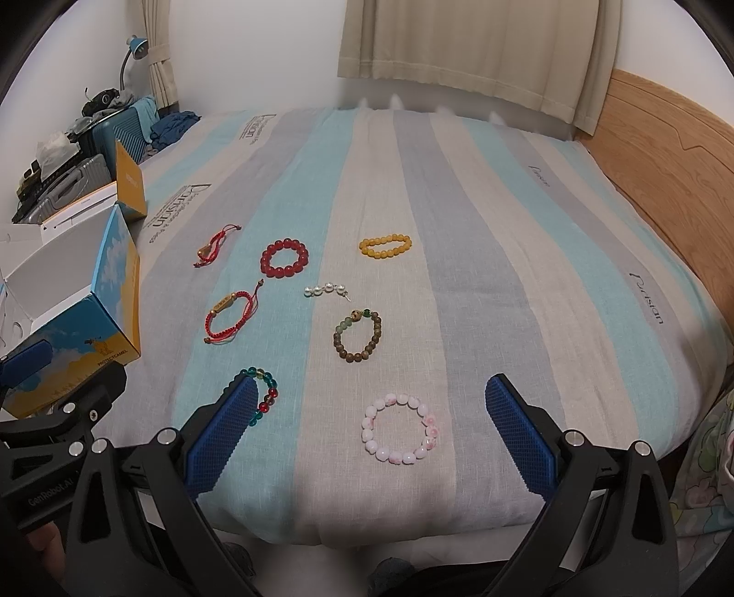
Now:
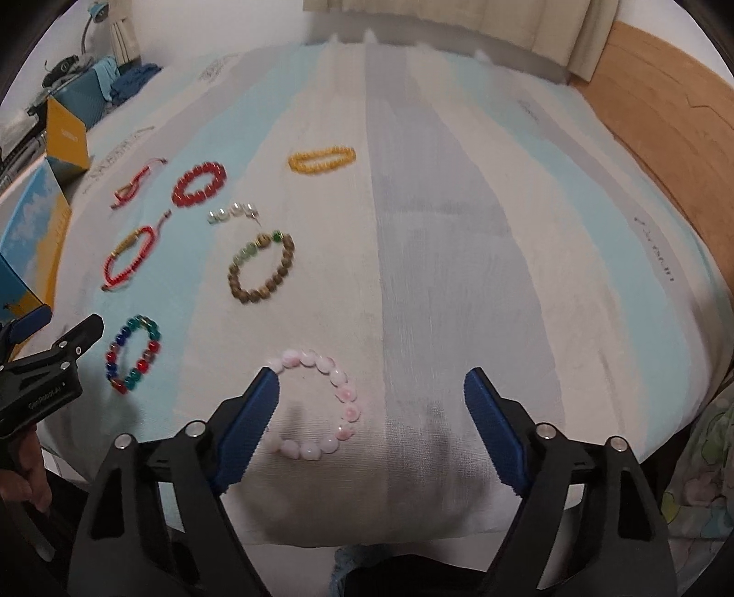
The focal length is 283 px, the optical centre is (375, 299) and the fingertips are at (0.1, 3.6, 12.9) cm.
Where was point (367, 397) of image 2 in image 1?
[441, 422]
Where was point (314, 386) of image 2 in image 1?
[406, 417]
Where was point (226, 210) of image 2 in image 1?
[321, 287]
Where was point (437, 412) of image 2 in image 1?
[484, 431]
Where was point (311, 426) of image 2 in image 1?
[407, 442]
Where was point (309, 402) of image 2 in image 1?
[404, 427]
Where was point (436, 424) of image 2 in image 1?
[484, 438]
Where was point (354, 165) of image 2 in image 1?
[411, 251]
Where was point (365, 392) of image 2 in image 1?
[440, 419]
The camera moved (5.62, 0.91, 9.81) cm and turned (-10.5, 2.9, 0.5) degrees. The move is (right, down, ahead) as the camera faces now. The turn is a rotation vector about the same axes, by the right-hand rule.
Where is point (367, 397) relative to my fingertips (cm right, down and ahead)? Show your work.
Same point in image 1: (441, 422)
Lens distortion: too large to triangulate
Depth ≈ 17.2 cm
Right of the camera ≈ -0.5 cm
Down from the camera ≈ 6.2 cm
From the fingertips = (right, down, depth) − fingertips = (-0.5, 6.2, 17.2) − (0.1, 3.6, 12.9) = (-0.6, 2.6, 4.3) cm
Between the fingers? no
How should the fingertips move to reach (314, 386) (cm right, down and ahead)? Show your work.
Same point in image 1: (406, 417)
Lens distortion: too large to triangulate
Depth ≈ 17.2 cm
Right of the camera ≈ -3.9 cm
Down from the camera ≈ 5.6 cm
From the fingertips = (right, down, depth) − fingertips = (-3.9, 5.6, 17.2) − (0.1, 3.6, 12.9) = (-4.0, 2.0, 4.3) cm
Between the fingers? no
